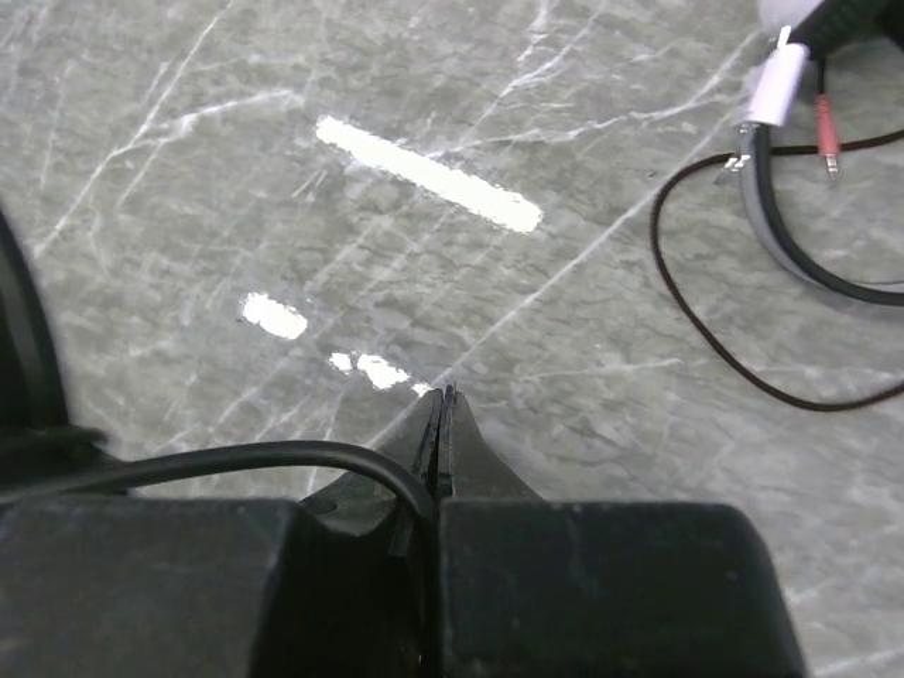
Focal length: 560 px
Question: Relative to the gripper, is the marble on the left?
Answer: yes

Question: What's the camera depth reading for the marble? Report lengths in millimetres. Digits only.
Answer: 386

